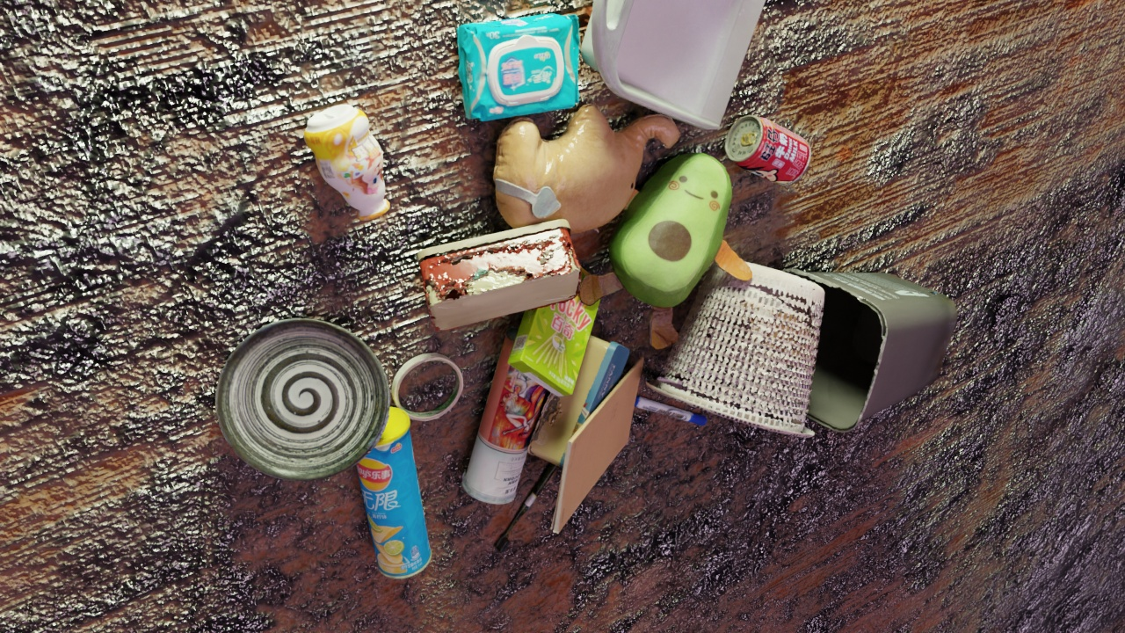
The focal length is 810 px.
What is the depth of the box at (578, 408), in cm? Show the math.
Edges: (615, 342), (545, 459)
True size across the line of sight ≈ 17.1 cm
Size in the image = √((615 − 545)² + (459 − 342)²) = 136 px
Distance from the camera = focal length × true size / size in the image = 810 × 17.1 / 136 = 101.8 cm
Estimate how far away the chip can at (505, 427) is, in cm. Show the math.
Edges: (512, 330), (464, 491)
True size across the line of sight ≈ 20.9 cm
Size in the image = √((512 − 464)² + (491 − 330)²) = 168 px
Distance from the camera = focal length × true size / size in the image = 810 × 20.9 / 168 = 100.8 cm
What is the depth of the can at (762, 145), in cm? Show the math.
Edges: (728, 130), (806, 169)
True size across the line of sight ≈ 11.0 cm
Size in the image = √((806 − 728)² + (169 − 130)²) = 87 px
Distance from the camera = focal length × true size / size in the image = 810 × 11.0 / 87 = 102.4 cm
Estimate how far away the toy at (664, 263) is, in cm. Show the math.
Edges: (690, 153), (594, 305)
True size across the line of sight ≈ 21.8 cm
Size in the image = √((690 − 594)² + (305 − 153)²) = 180 px
Distance from the camera = focal length × true size / size in the image = 810 × 21.8 / 180 = 98.1 cm
